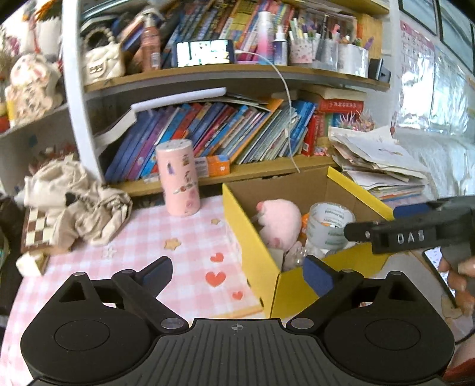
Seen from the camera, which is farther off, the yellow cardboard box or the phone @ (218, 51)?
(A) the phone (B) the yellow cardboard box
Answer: (A)
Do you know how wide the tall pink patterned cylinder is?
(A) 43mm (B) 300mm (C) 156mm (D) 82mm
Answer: (D)
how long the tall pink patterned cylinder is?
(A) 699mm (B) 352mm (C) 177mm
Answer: (C)
